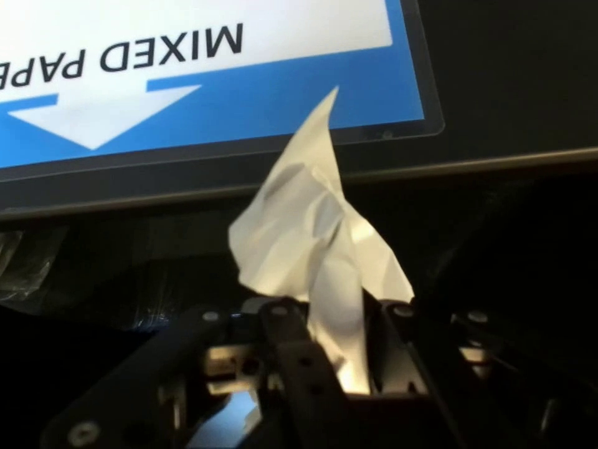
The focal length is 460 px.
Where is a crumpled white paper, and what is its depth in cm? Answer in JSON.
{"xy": [311, 242], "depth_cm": 14.7}
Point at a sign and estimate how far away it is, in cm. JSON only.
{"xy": [104, 62], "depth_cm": 22.2}
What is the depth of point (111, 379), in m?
0.098
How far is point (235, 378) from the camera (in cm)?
12.0
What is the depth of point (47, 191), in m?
0.202
